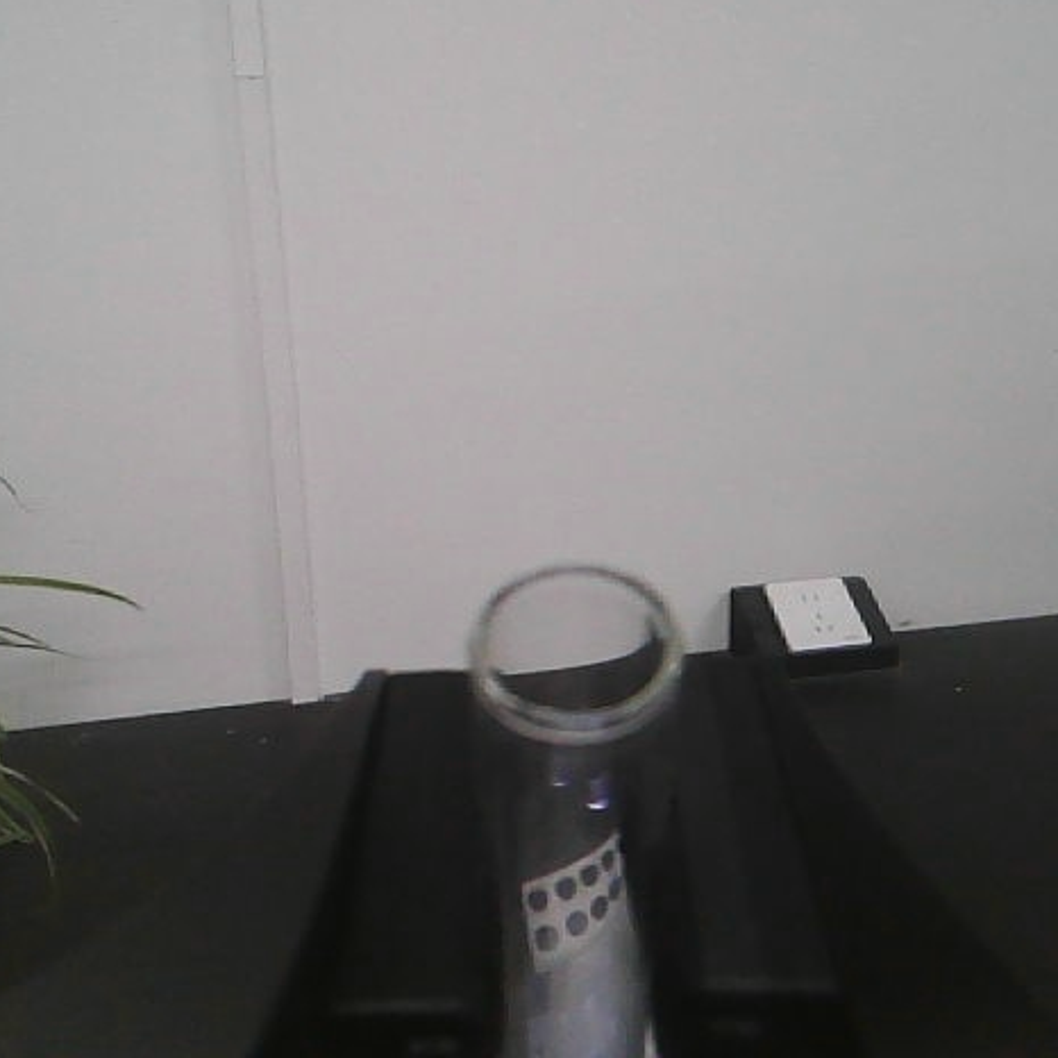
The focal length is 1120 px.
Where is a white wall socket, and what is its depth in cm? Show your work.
Position in the image: (813, 609)
Endpoints: (778, 618), (857, 610)
Size in pixels = sqrt((857 - 778)**2 + (618 - 610)**2) = 79 px
Real size ~ 8.2 cm
Depth = focal length * real size / size in pixels = 1120 * 8.2 / 79 = 116.3 cm
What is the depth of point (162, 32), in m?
0.92
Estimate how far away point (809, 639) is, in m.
1.09
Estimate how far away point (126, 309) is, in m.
0.96
